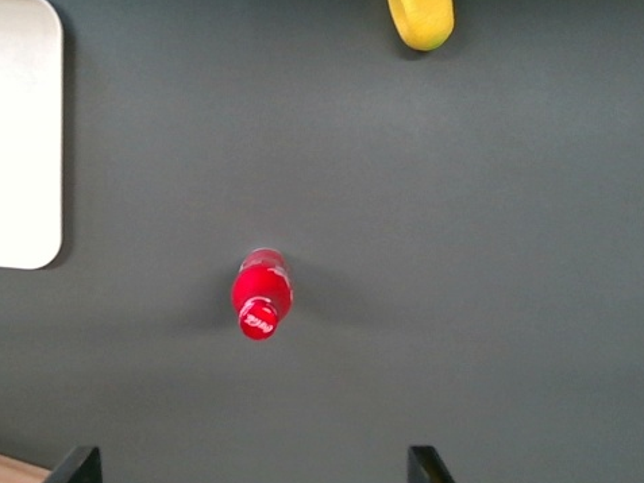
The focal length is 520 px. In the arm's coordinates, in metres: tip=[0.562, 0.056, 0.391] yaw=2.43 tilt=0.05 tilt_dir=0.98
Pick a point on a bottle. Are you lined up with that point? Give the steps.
Bottle: pixel (262, 296)
Going straight down, the gripper lands at: (267, 294)
Error right in the image ≈ -0.004 m
Error up in the image ≈ 0.000 m
Image right, in the arm's axes = (cos(yaw), sin(yaw)) = (cos(2.43), sin(2.43)) = (-0.757, 0.653)
Image up, in the arm's axes = (-sin(yaw), cos(yaw)) = (-0.653, -0.757)
Move = error right · image right + error up · image up = -0.004 · (-0.757, 0.653) + 0.000 · (-0.653, -0.757) = (0.003, -0.003) m
Goal = tip + move = (0.562, 0.056) + (0.003, -0.003) = (0.565, 0.053) m
Length of the move = √(0.003² + (-0.003)²) = 0.004 m
Lined up (within 0.02 m)? 0.004 < 0.02, so yes
